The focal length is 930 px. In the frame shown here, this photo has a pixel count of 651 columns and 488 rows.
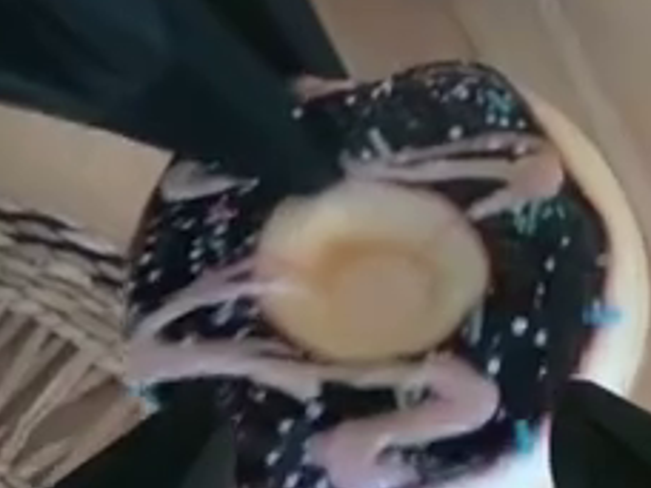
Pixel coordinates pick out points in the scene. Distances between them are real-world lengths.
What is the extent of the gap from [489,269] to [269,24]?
0.050 metres

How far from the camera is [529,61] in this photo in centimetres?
34.4

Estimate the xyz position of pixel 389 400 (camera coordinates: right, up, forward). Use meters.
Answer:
(0.009, -0.022, 0.129)

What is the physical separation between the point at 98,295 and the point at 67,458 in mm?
47

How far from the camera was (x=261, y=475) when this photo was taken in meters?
0.129

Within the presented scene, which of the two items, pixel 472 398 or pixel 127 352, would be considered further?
pixel 127 352

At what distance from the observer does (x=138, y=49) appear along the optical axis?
134 mm

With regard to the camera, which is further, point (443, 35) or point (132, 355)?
point (443, 35)

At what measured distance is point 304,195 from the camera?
0.148 metres

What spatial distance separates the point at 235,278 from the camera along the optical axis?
0.146 m

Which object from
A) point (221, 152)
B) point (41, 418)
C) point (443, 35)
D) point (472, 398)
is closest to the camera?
point (472, 398)

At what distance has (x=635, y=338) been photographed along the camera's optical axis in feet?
0.425

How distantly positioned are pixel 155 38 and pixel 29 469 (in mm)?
137

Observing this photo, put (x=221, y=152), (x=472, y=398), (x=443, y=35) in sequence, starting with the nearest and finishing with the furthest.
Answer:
(x=472, y=398)
(x=221, y=152)
(x=443, y=35)

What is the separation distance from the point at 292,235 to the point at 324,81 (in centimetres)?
2.5

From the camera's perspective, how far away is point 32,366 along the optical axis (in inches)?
9.54

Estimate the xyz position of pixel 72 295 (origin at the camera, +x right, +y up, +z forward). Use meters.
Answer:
(-0.070, -0.014, 0.255)

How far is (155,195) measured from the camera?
16.0cm

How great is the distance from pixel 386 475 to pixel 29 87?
0.260ft

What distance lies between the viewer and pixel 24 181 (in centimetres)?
27.6

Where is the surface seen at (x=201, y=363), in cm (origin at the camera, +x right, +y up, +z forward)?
(-1.9, -1.8, 14.1)

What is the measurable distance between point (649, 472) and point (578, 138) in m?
0.070

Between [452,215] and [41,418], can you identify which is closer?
[452,215]
